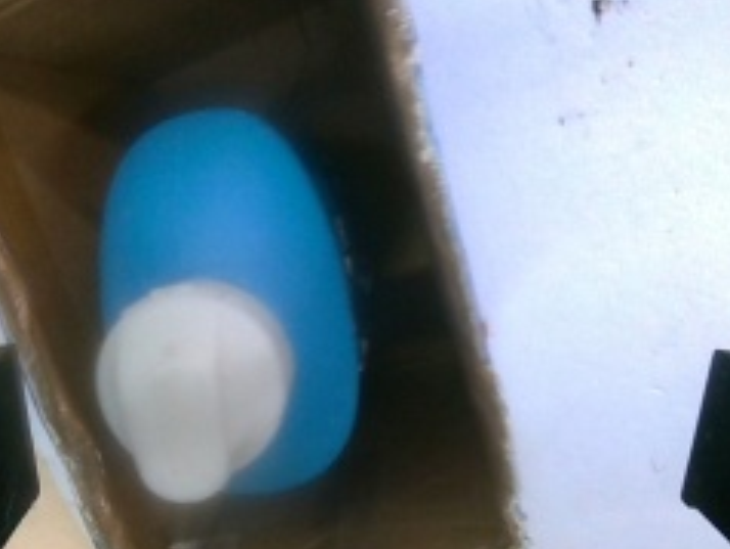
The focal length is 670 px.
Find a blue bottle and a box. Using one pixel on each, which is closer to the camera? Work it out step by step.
Blue bottle: at (231, 348), depth ≈ 10.5 cm
Box: at (35, 69), depth ≈ 18.3 cm
Compare the depths: 10.5 < 18.3
Closer: blue bottle
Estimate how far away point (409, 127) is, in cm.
12.4
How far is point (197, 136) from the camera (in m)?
0.135
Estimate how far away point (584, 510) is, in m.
0.311
